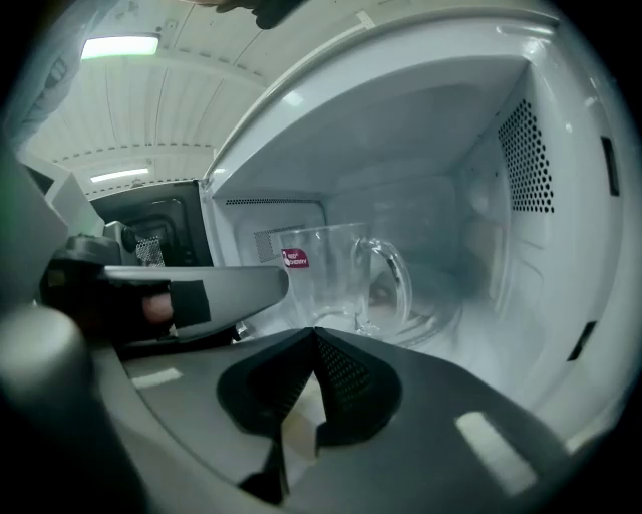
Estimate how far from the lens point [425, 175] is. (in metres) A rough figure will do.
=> 0.21 m
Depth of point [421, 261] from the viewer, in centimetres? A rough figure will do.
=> 26 cm
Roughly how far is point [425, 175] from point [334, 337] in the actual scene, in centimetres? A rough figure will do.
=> 29 cm
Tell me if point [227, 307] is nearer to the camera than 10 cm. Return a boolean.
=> true
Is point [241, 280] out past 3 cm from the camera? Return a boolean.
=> true
